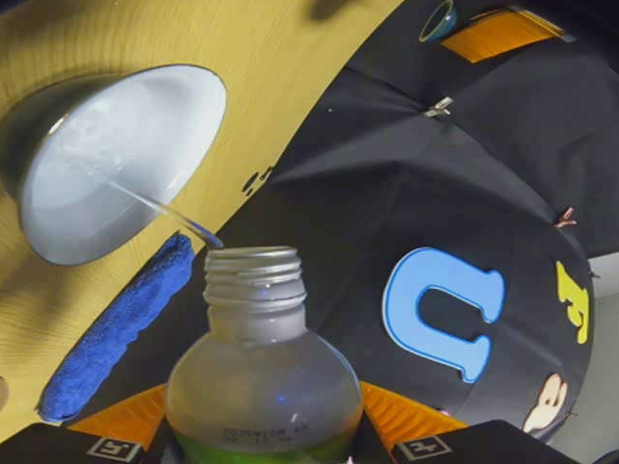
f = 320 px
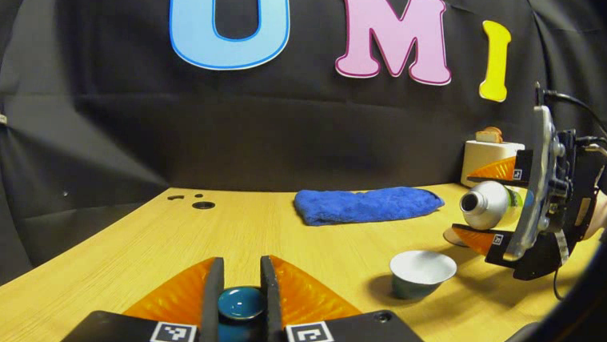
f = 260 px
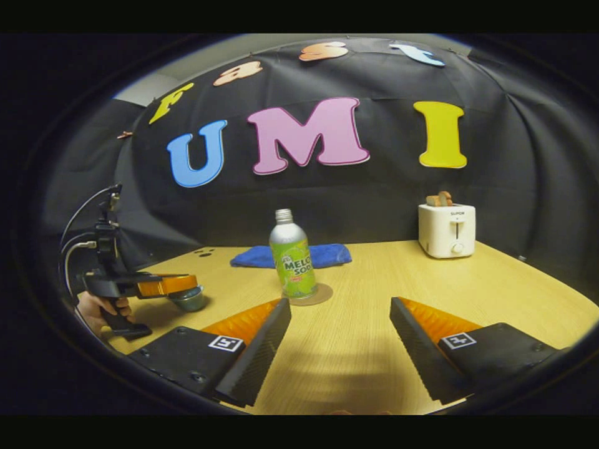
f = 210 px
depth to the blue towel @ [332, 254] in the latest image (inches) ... 21
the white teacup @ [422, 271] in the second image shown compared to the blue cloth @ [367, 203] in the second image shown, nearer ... white teacup
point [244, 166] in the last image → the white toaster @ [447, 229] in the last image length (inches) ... 26
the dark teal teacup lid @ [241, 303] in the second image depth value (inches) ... 4
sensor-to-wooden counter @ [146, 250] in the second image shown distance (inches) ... 12
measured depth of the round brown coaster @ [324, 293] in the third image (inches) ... 14
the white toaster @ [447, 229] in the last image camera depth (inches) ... 16
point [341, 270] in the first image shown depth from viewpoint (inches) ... 23
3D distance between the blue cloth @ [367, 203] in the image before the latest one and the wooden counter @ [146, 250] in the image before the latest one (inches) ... 18
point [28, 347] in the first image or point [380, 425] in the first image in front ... point [380, 425] in the first image
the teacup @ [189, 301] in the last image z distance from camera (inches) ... 12
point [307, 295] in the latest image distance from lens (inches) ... 13
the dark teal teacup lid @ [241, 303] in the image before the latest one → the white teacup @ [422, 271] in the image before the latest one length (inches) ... 10
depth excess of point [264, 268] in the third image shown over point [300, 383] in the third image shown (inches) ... 15
